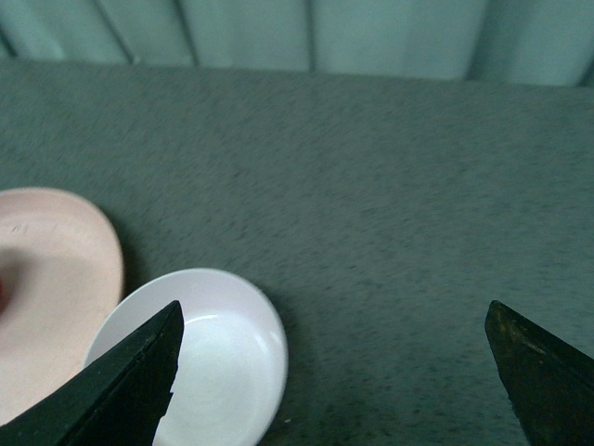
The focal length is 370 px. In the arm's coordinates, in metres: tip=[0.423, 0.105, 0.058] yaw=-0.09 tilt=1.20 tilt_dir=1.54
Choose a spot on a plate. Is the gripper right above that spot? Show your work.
Plate: at (227, 389)
Spot straight below the gripper: (344, 424)
Gap right in the picture ≈ -0.073 m
Gap up in the picture ≈ 0.021 m
Picture right, in the arm's axes = (cos(yaw), sin(yaw)) = (cos(-0.09), sin(-0.09)) = (0.996, -0.090)
Picture up, in the arm's axes = (-sin(yaw), cos(yaw)) = (0.090, 0.996)
Move = gap right × picture right + gap up × picture up = -0.073 × (0.996, -0.090) + 0.021 × (0.090, 0.996) = (-0.071, 0.027) m
Target = tip + move = (0.423, 0.105) + (-0.071, 0.027) = (0.352, 0.132) m
Distance to move = √((-0.071)² + 0.027²) = 0.076 m
Lined up (within 0.02 m)? 0.076 ≥ 0.02, so no
